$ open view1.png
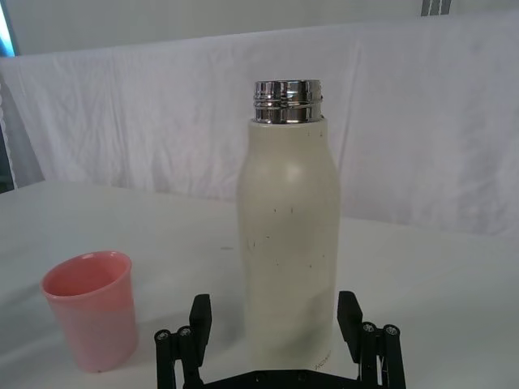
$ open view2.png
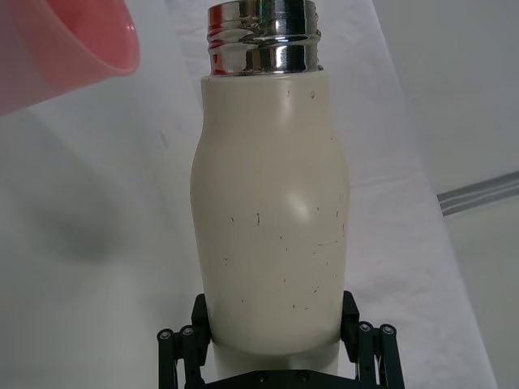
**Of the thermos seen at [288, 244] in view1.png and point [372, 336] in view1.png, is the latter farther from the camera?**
No.

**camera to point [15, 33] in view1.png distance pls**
I'd estimate 107.4 centimetres.

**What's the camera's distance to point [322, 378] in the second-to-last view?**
It's about 12.9 centimetres away.

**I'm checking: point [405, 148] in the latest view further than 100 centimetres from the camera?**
No.

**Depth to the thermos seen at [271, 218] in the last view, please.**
Estimated at 11.1 centimetres.

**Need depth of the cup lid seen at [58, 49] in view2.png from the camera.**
Around 10.9 centimetres.

